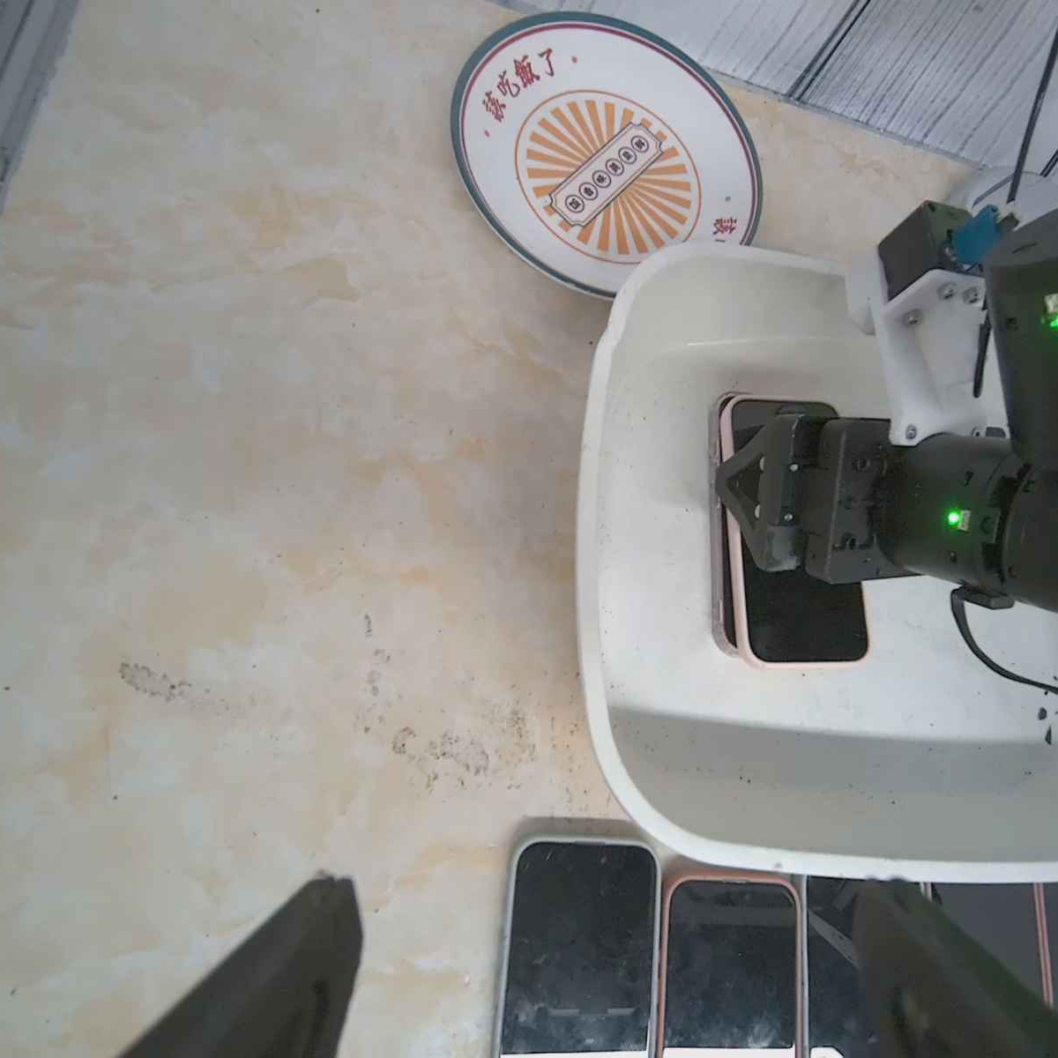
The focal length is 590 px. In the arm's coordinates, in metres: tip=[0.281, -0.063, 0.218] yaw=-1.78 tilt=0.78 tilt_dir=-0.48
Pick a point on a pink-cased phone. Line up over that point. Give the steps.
Pink-cased phone: at (804, 622)
Going straight down, the gripper lands at: (483, 790)
Gap right in the picture ≈ 0.174 m
Gap up in the picture ≈ 0.080 m
Picture right, in the arm's axes = (cos(yaw), sin(yaw)) = (cos(-1.78), sin(-1.78)) = (-0.208, -0.978)
Picture up, in the arm's axes = (-sin(yaw), cos(yaw)) = (0.978, -0.208)
Move = gap right · picture right + gap up · picture up = 0.174 · (-0.208, -0.978) + 0.080 · (0.978, -0.208) = (0.042, -0.187) m
Goal = tip + move = (0.281, -0.063) + (0.042, -0.187) = (0.323, -0.250) m
Distance to move = √(0.042² + (-0.187)²) = 0.192 m
Lined up already (within 0.02 m)? 0.192 ≥ 0.02, so no
